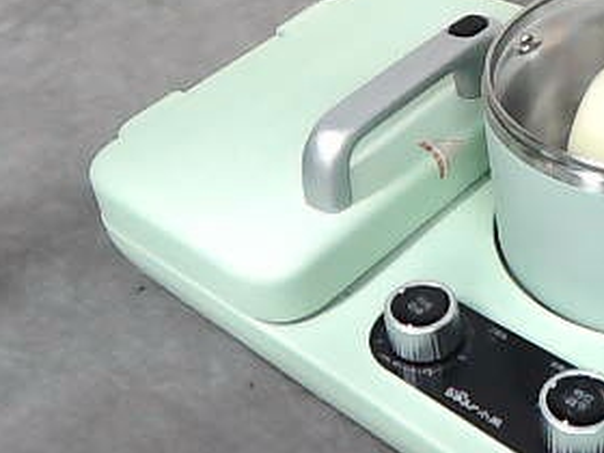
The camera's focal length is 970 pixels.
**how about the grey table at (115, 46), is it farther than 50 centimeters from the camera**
yes

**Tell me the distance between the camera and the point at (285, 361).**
It's about 46 centimeters away.

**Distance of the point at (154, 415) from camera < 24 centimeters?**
no

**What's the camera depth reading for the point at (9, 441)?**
Looks like 51 centimeters.

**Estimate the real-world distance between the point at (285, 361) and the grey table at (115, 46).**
About 43 centimeters, straight-line.

